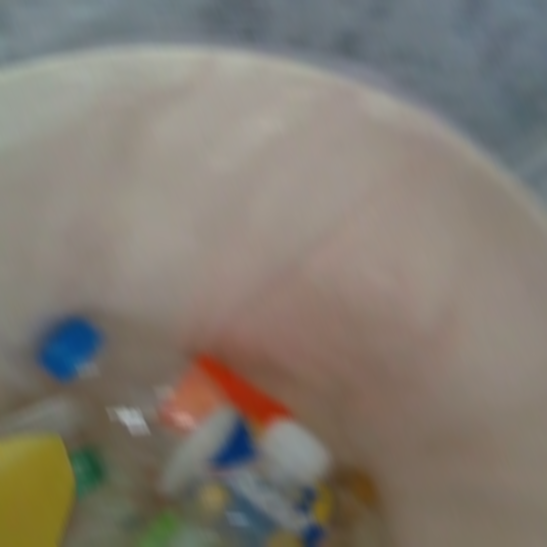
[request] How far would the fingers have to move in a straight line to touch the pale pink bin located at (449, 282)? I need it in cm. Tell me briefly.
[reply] The distance separating the pale pink bin located at (449, 282) from the fingertips is 14.5 centimeters.
